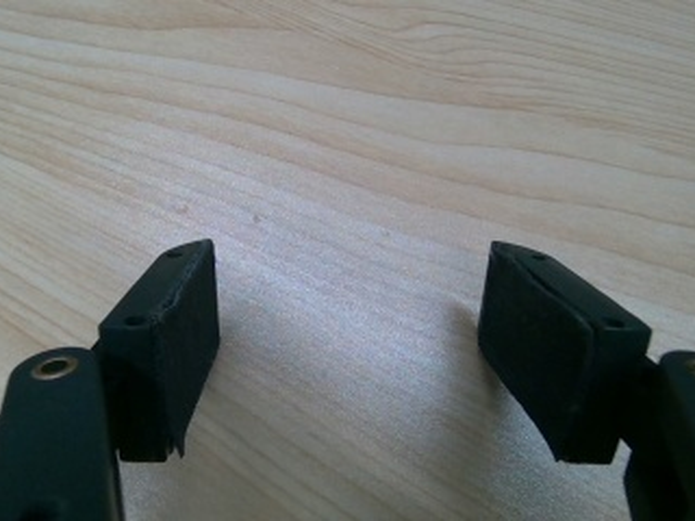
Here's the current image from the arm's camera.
<question>How far away from the viewer does the surface at (685, 33) sit in inches? Digits only.</question>
<answer>6.6</answer>
<question>Compare the surface at (609, 96) with the surface at (20, 296): which one is closer to the camera?</question>
<answer>surface at (20, 296)</answer>
<question>Distance of the surface at (368, 352) from the lens in inches? Digits only.</question>
<answer>4.1</answer>
<question>What's the depth to the surface at (192, 146) in inches? Digits only.</question>
<answer>5.1</answer>
<question>distance the surface at (368, 352) and the surface at (609, 96)
Measure in inches. Digits only.</question>
<answer>4.5</answer>
<question>What's the camera depth reading for the surface at (335, 313) in inches? Digits only.</question>
<answer>4.3</answer>
<question>what is distance of the surface at (437, 463) to the camera
Measure in inches. Digits only.</question>
<answer>3.7</answer>
